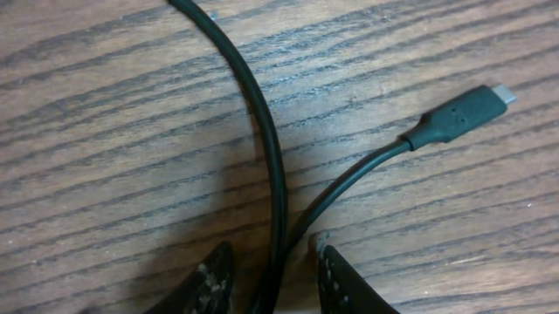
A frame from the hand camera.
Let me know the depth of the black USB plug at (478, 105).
10cm
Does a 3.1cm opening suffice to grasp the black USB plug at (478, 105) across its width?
yep
